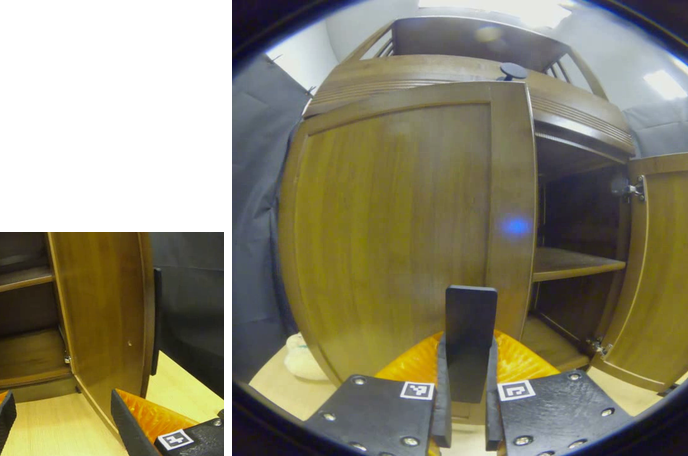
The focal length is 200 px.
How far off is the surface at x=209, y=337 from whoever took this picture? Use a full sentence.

The distance from the camera to the surface at x=209, y=337 is 78.6 centimeters.

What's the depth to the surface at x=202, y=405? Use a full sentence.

From the lens, the surface at x=202, y=405 is about 48.7 centimeters away.

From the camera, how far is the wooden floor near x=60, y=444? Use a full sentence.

In this image, the depth of the wooden floor near x=60, y=444 is roughly 40.0 centimeters.

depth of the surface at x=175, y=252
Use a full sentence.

The surface at x=175, y=252 has a depth from the camera of 75.1 centimeters.

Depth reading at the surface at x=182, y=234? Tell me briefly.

The depth of the surface at x=182, y=234 is 66.9 centimeters.

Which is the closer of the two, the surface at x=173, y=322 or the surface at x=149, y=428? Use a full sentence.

Of the surface at x=173, y=322 and the surface at x=149, y=428, nearest the camera position is the surface at x=149, y=428.

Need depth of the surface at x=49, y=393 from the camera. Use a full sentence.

From the lens, the surface at x=49, y=393 is about 52.3 centimeters away.

